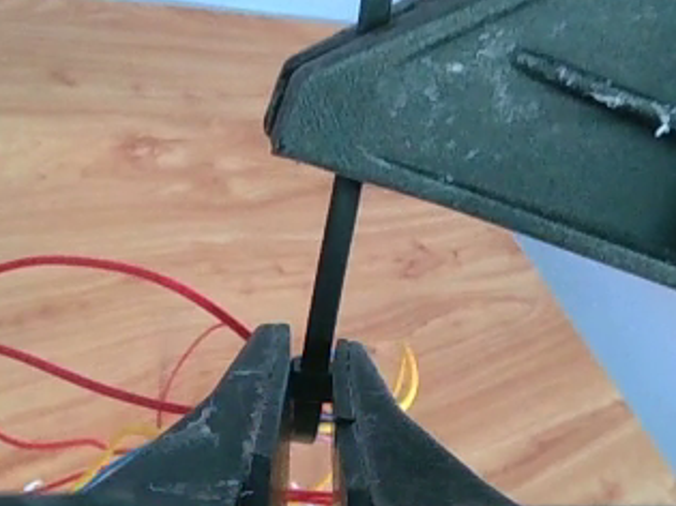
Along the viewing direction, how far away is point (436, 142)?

I'd say 122mm.

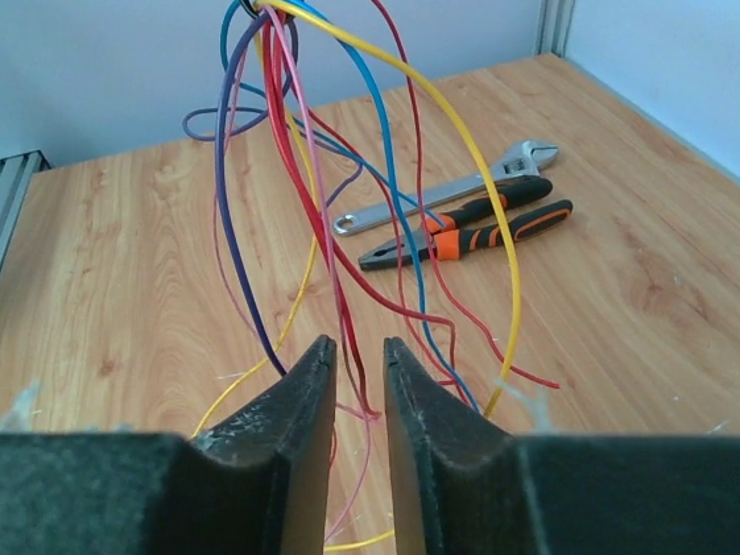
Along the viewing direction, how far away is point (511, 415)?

I'd say 345mm.

